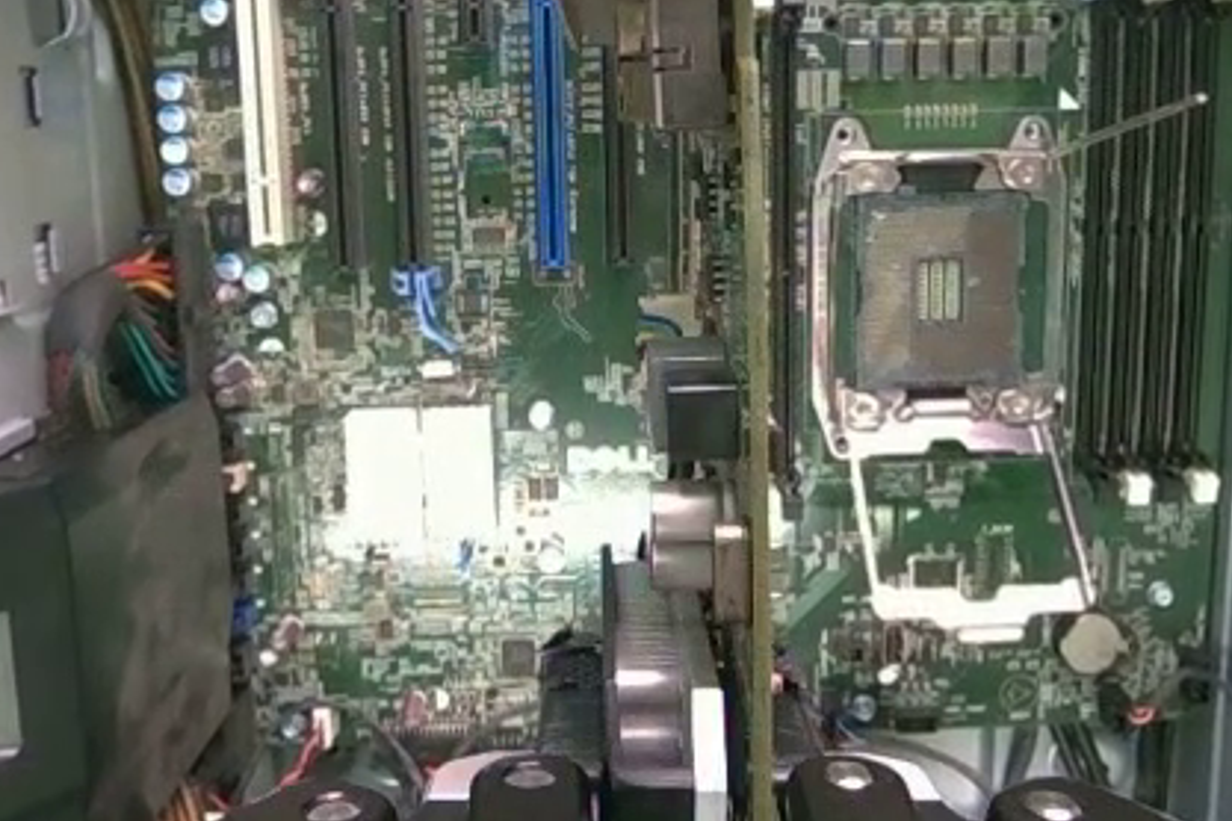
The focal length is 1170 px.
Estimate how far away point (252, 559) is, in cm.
36.1
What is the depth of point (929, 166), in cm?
34.4
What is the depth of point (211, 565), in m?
0.324
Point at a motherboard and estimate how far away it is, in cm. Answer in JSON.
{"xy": [456, 252], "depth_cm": 34.8}
